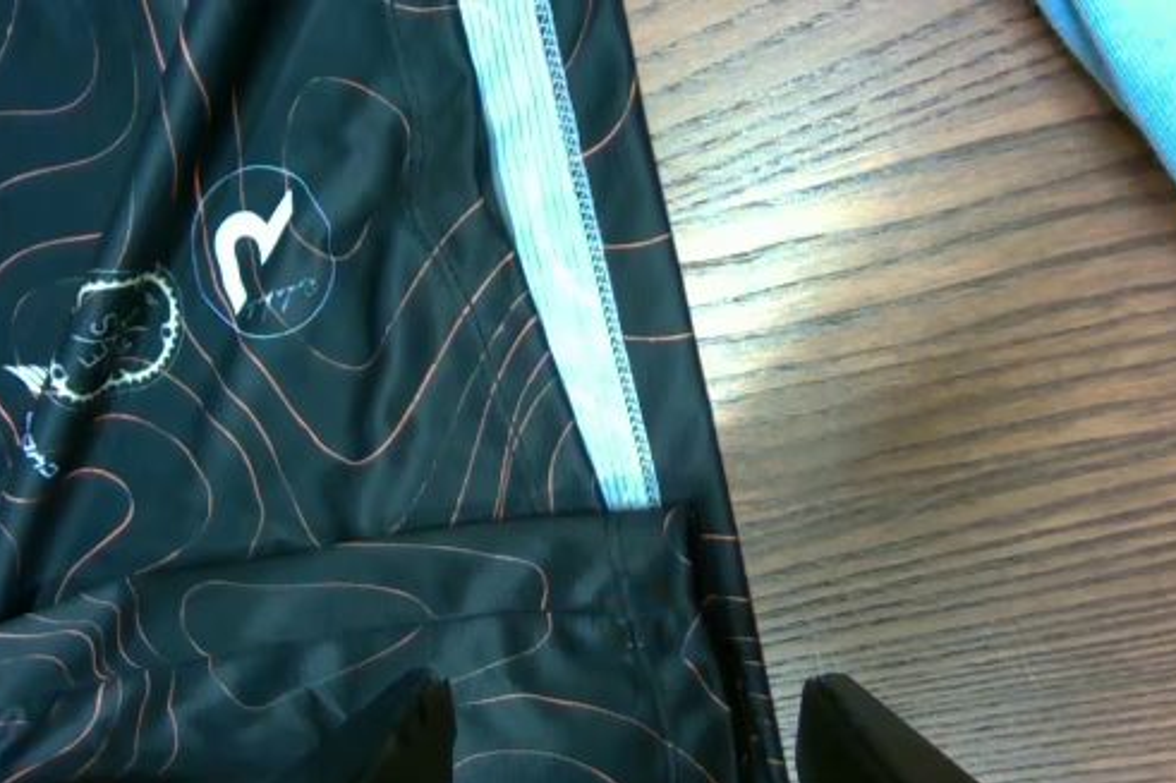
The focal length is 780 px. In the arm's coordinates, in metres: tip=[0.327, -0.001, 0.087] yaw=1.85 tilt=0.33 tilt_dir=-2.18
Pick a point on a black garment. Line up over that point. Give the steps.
Black garment: pixel (233, 494)
Where the gripper would land: (709, 507)
Offset right in the picture ≈ -0.135 m
Offset up in the picture ≈ -0.007 m
Picture right, in the arm's axes = (cos(yaw), sin(yaw)) = (cos(1.85), sin(1.85)) = (-0.276, 0.961)
Picture up, in the arm's axes = (-sin(yaw), cos(yaw)) = (-0.961, -0.276)
Move = offset right * picture right + offset up * picture up = -0.135 * (-0.276, 0.961) + (-0.007) * (-0.961, -0.276) = (0.044, -0.128) m
Goal = tip + move = (0.327, -0.001) + (0.044, -0.128) = (0.371, -0.129) m
Length of the move = sqrt(0.044^2 + (-0.128)^2) = 0.135 m
Lined up already (within 0.02 m)? 0.135 >= 0.02, so no
